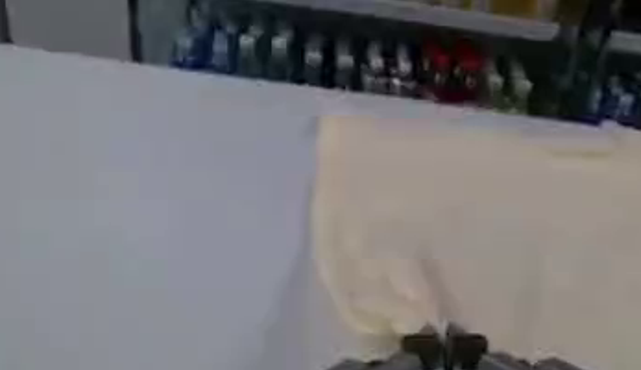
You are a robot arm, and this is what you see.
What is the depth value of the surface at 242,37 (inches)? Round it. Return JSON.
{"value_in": 56}
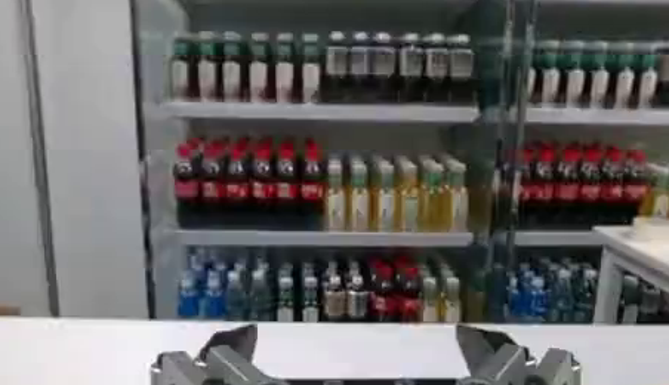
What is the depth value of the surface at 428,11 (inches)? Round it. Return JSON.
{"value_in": 62}
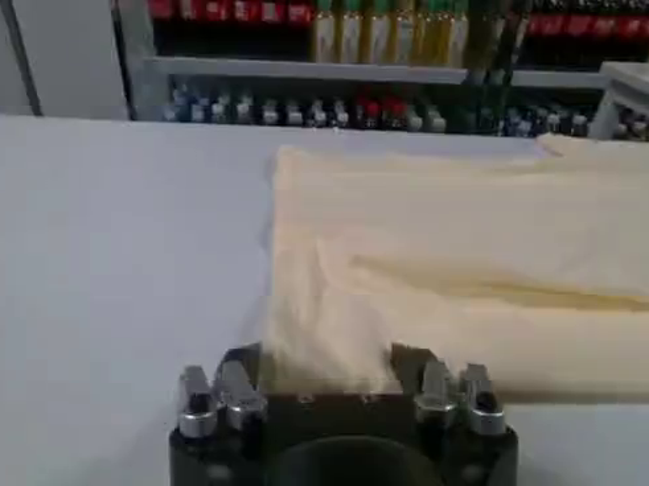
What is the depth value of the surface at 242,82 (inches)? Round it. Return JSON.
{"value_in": 56}
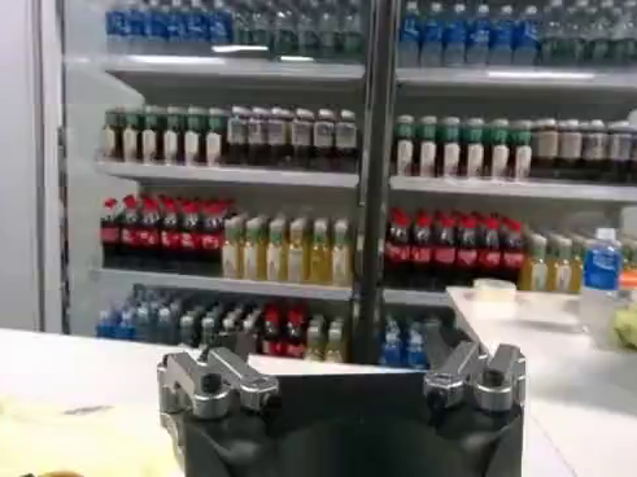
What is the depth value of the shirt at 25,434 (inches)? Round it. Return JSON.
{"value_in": 16}
